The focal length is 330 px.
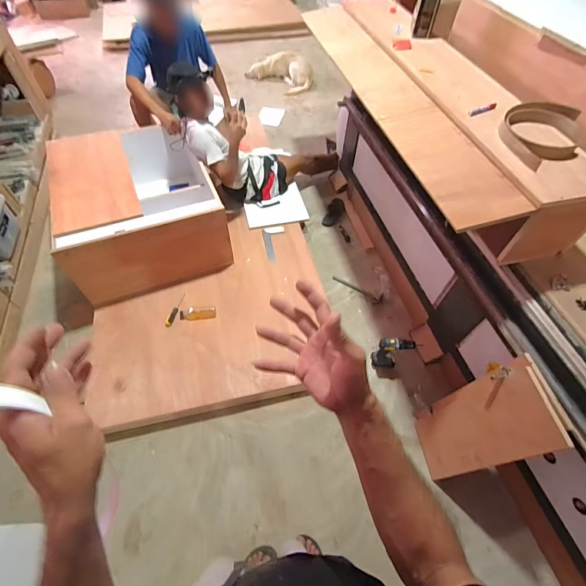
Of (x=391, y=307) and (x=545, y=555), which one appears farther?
(x=391, y=307)

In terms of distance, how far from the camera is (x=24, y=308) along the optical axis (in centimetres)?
178.6

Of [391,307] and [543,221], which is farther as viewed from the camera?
[391,307]

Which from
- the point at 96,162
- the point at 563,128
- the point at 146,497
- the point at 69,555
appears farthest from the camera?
the point at 96,162

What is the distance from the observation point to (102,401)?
58.22 inches

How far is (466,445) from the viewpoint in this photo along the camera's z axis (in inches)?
47.69

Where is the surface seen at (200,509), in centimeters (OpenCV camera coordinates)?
(-37.7, 88.4, 129.2)

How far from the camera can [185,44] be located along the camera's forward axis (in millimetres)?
2078

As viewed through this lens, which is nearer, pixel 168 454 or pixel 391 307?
pixel 168 454

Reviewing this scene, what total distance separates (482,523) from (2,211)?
2693 mm

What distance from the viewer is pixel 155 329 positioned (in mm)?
1651

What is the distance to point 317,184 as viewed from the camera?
8.390 ft

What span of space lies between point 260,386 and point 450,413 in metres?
0.80

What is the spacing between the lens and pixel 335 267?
207.6cm

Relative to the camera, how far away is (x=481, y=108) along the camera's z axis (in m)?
1.24

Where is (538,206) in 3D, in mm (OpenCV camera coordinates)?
(717, -250, 986)

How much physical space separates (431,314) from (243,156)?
1465mm

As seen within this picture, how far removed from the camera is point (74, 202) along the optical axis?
162.4cm

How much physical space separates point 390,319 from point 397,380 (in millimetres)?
375

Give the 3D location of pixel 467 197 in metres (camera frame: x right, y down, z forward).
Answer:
(0.538, -0.294, 1.039)

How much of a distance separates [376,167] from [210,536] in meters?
2.08

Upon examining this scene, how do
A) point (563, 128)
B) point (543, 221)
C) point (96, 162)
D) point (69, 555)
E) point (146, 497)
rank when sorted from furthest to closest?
point (96, 162), point (146, 497), point (563, 128), point (543, 221), point (69, 555)

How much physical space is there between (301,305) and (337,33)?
1419mm
